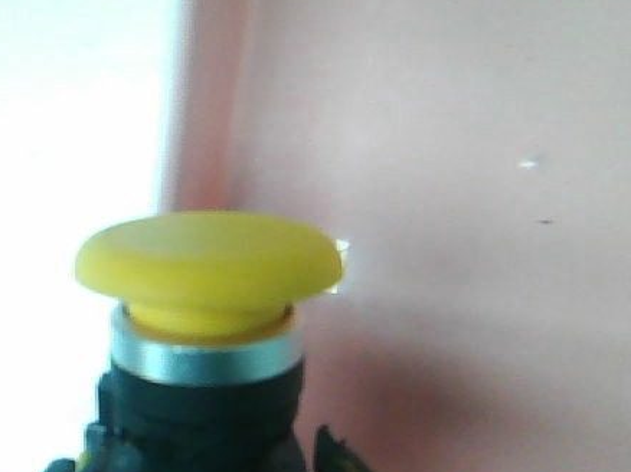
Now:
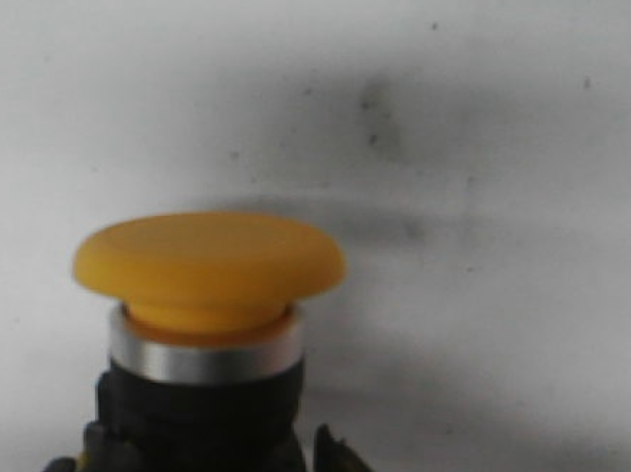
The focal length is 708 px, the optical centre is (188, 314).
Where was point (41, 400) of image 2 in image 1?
out of view
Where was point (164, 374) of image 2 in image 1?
moved
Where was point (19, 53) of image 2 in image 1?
out of view
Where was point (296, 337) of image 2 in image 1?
moved
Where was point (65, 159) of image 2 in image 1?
out of view
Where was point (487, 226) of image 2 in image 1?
out of view
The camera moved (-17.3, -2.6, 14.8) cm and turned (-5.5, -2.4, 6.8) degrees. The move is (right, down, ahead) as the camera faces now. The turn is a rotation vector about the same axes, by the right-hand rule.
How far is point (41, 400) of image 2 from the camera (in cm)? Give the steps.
Match in image 1: out of view, so can't triangulate
Estimated depth ~ 16.0 cm
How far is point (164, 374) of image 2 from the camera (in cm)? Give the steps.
Match in image 1: it moved, so can't triangulate
Estimated depth ~ 9.5 cm
